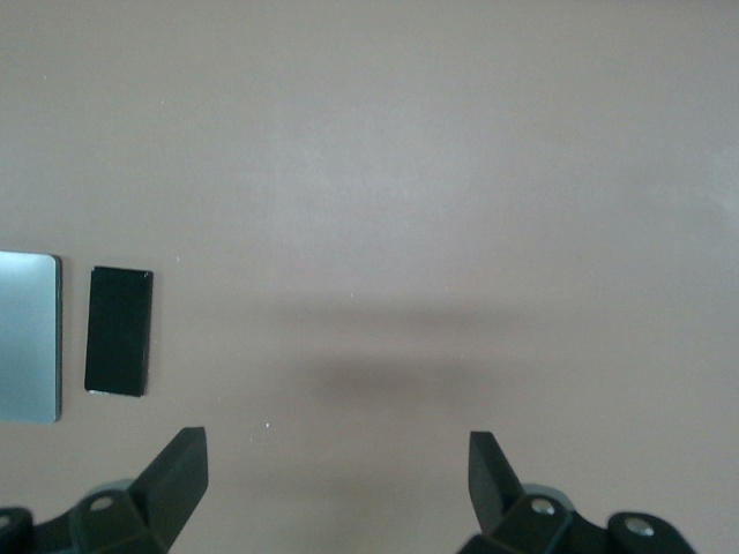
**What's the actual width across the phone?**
About 3.0 inches

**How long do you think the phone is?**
About 6.2 inches

